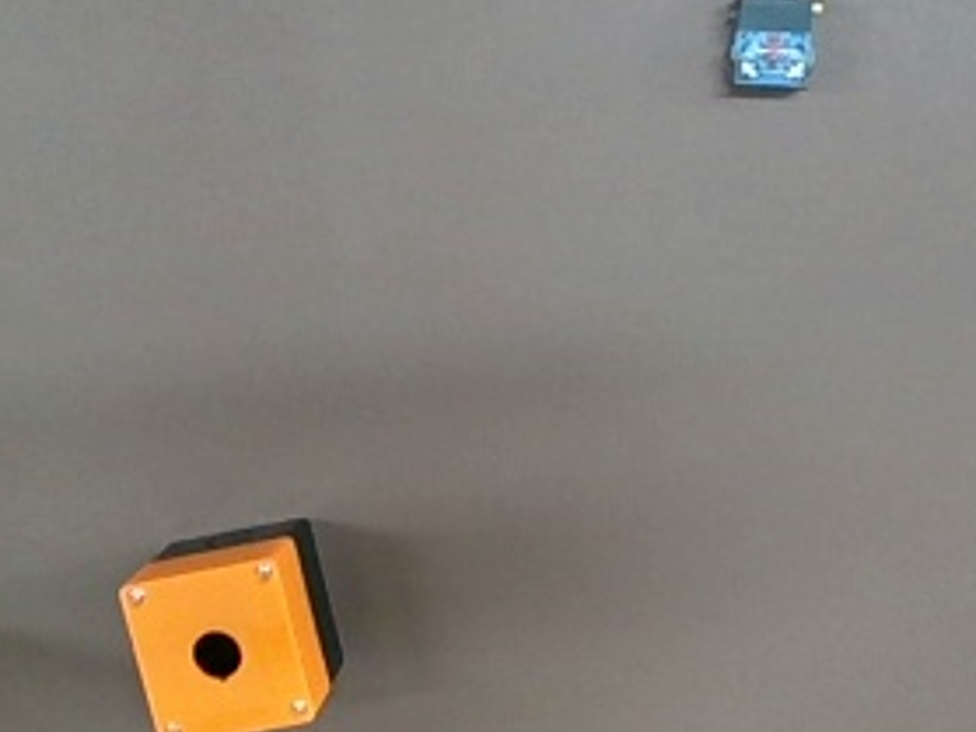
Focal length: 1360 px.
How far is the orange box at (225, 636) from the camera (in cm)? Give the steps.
Physical span ≈ 8.6 cm
Opposite edges: (138, 659), (331, 610)
Span in the image = √((331 − 138)² + (659 − 610)²) = 199 px
Distance = focal length × physical span / span in the image = 1360 × 8.6 / 199 = 58.8 cm
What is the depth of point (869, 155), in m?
0.621
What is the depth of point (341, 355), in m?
0.636
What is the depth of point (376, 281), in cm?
63.1
